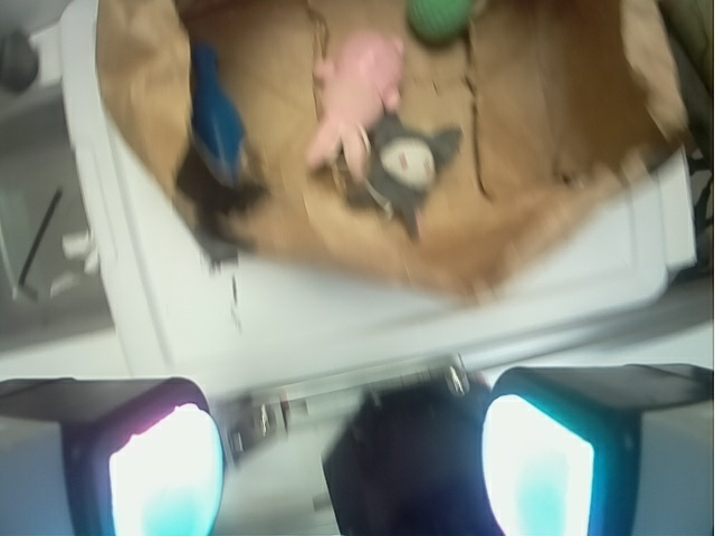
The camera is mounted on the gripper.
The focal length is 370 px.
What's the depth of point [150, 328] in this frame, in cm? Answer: 24.3
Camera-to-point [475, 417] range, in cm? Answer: 24.3
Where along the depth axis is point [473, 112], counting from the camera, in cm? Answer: 25.1
